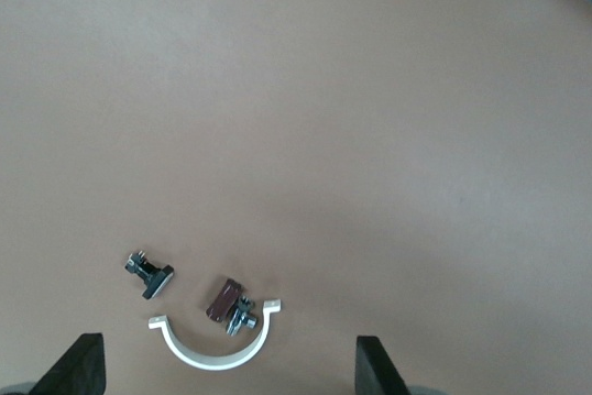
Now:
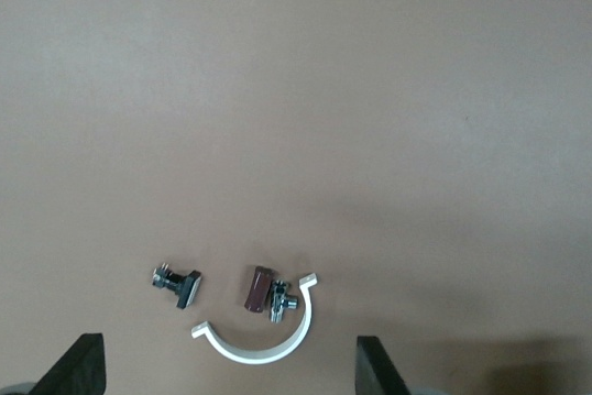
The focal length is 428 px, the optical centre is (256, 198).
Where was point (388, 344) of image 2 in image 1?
[328, 382]
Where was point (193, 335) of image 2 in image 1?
[149, 325]
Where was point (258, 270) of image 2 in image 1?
[228, 282]
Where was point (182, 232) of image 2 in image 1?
[167, 226]
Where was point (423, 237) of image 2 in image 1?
[389, 294]
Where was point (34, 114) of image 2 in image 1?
[57, 73]
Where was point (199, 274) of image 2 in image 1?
[172, 270]
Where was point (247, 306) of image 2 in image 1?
[208, 313]
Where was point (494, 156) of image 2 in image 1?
[474, 240]
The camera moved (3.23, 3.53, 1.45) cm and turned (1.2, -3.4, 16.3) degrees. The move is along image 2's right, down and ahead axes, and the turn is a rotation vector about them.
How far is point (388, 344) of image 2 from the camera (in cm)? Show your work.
Same point in image 1: (328, 382)
Lens distortion: small
With the camera's turn undone = (328, 382) rotated by (-1.2, 3.4, -16.3) degrees = (406, 364)
Disparity in y = 364 - 344 = 20 px
Pixels from centre = 364 - 198 = 166 px
Depth = (focal length * move down - pixels from centre * move ahead) / disparity = (428 * 3.53 - 166 * 1.45) / 20 = (1510.84 - 240.7) / 20 = 1270.14 / 20 = 63.5 cm
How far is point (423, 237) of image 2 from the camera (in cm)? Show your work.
Same point in image 1: (389, 294)
Lens distortion: small
With the camera's turn undone = (389, 294) rotated by (-1.2, 3.4, -16.3) degrees = (441, 260)
Disparity in y = 260 - 237 = 23 px
Pixels from centre = 260 - 198 = 62 px
Depth = (focal length * move down - pixels from centre * move ahead) / disparity = (428 * 3.53 - 62 * 1.45) / 23 = (1510.84 - 89.9) / 23 = 1420.94 / 23 = 61.8 cm
